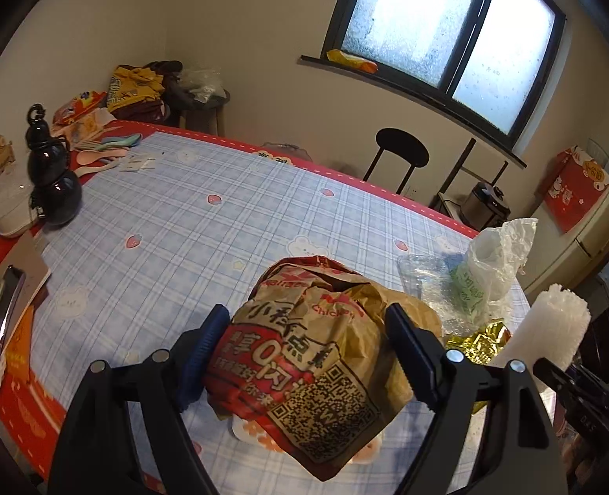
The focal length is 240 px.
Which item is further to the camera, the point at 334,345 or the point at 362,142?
the point at 362,142

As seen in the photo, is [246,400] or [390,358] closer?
[246,400]

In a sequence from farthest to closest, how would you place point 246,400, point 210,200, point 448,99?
point 448,99 > point 210,200 > point 246,400

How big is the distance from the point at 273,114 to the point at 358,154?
1.699 feet

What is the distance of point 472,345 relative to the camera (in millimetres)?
256

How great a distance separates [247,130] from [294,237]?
1069mm

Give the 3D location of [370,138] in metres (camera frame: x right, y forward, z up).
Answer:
(0.359, 1.190, 0.594)

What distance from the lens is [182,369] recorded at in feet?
0.21

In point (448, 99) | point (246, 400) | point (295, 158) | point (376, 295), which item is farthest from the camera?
point (448, 99)

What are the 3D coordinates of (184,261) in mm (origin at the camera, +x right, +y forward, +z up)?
(-168, 310, -19)

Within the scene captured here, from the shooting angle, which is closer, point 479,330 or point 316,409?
point 316,409

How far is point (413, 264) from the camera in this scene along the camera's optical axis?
1.298 ft

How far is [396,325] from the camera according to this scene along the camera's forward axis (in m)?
0.09

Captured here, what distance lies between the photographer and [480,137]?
105.8 centimetres

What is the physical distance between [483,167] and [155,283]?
5.673 feet

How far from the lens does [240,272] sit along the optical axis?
323 mm

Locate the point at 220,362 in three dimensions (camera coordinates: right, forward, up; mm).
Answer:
(-30, 77, -41)

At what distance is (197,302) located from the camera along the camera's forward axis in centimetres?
27.8

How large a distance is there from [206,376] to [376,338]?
0.07 metres

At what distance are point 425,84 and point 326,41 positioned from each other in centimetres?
58.7

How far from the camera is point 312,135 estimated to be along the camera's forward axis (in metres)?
1.21

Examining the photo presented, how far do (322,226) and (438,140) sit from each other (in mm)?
1177

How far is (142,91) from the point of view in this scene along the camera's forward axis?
0.62 metres
